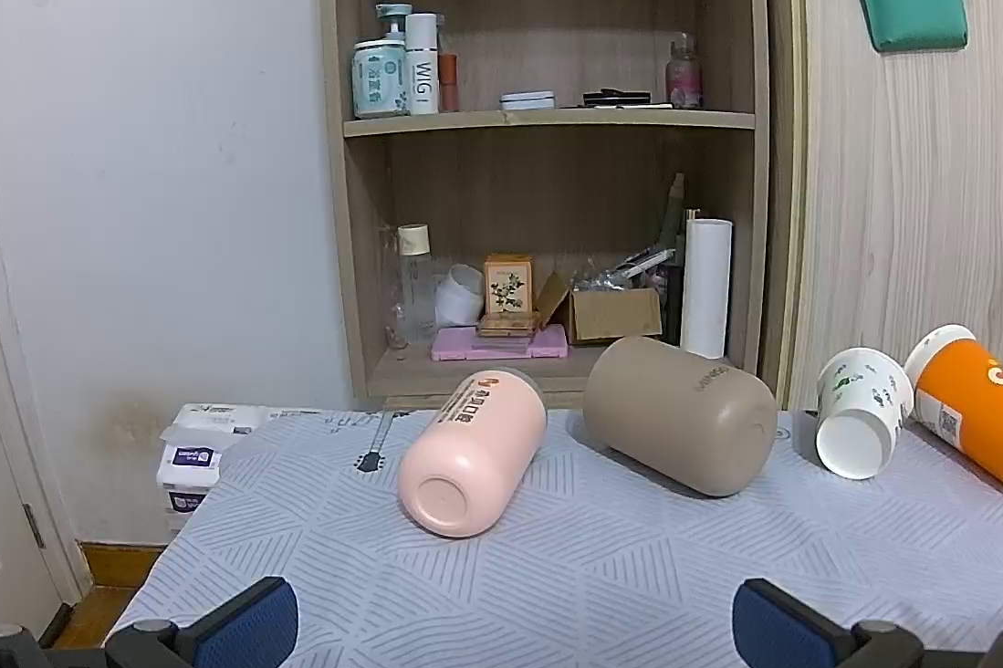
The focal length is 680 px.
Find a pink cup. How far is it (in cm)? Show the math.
Pixel: (470, 454)
Edges: (427, 426), (522, 480)
Apparent size = √((522 - 427)² + (480 - 426)²) = 109 px
Real size ≈ 6.0 cm
Depth = focal length · real size / apparent size = 680 · 6.0 / 109 = 37.4 cm
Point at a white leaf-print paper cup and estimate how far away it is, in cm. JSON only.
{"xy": [863, 423], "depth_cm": 38.4}
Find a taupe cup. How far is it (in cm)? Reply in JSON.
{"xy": [680, 427], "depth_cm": 37.1}
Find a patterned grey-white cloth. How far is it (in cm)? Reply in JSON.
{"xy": [589, 592], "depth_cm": 31.9}
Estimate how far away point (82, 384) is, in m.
1.18
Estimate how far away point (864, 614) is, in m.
0.28
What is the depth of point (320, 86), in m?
0.96
